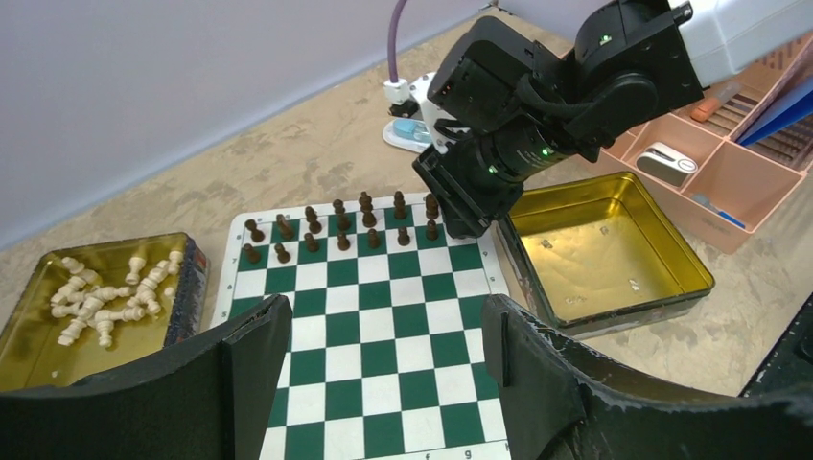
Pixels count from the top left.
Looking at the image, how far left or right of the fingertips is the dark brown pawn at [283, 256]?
14.9cm to the left.
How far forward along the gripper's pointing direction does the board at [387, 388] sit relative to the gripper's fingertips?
8.0cm.
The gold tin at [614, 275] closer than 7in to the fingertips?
No.
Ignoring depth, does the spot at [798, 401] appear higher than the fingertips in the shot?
No.
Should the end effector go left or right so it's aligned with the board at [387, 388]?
Left.
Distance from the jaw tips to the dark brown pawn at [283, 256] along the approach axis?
23.5cm.
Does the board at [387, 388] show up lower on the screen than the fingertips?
Yes.
